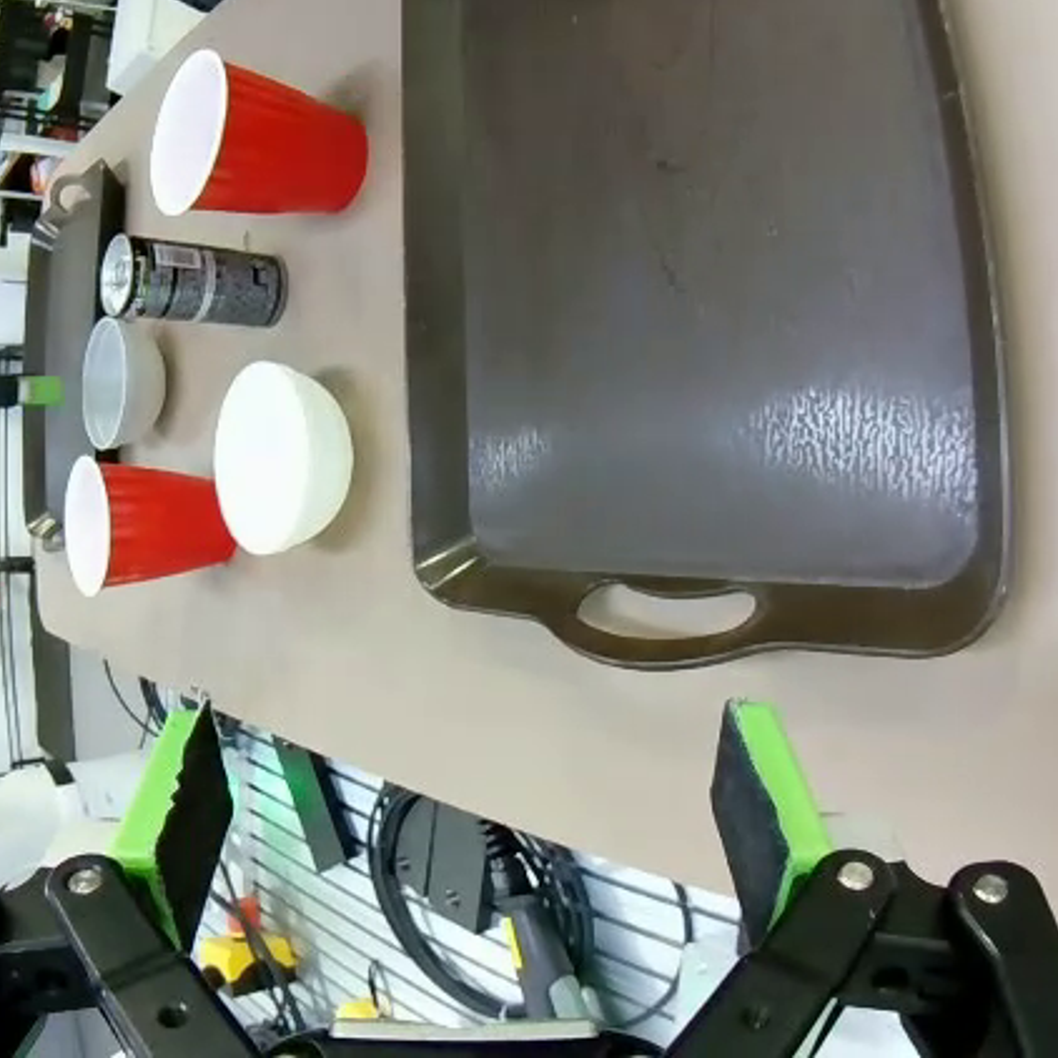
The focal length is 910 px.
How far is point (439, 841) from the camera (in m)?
0.687
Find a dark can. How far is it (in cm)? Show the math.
Pixel: (186, 282)
Edges: (188, 319), (198, 247)
Span in the image = sqrt((198 - 188)^2 + (319 - 247)^2) = 73 px
Physical span ≈ 4.7 cm
Depth = focal length * physical span / span in the image = 910 * 4.7 / 73 = 58.6 cm
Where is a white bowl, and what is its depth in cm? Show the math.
Pixel: (282, 445)
Edges: (283, 364), (283, 550)
Span in the image = 550 - 364 = 186 px
Physical span ≈ 10.5 cm
Depth = focal length * physical span / span in the image = 910 * 10.5 / 186 = 51.4 cm
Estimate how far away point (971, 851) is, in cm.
26.3
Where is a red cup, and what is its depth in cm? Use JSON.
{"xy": [241, 144], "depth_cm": 45.9}
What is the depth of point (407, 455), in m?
0.498
